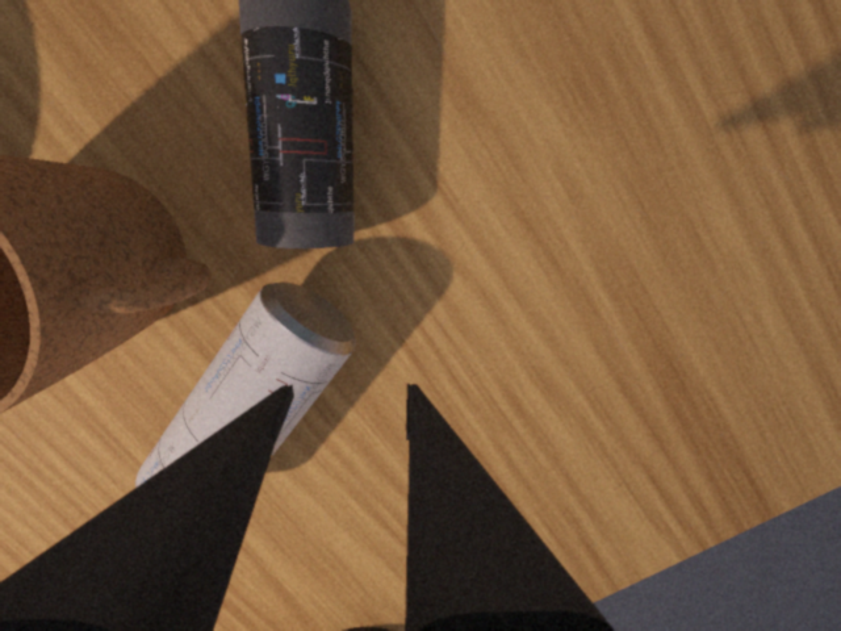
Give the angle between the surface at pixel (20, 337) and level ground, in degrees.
Approx. 87 deg

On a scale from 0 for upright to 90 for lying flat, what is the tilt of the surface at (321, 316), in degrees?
Approx. 0 deg

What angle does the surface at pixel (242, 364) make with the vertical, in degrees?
Approx. 64 deg

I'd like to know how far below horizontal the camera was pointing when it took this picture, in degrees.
Approx. 73 deg

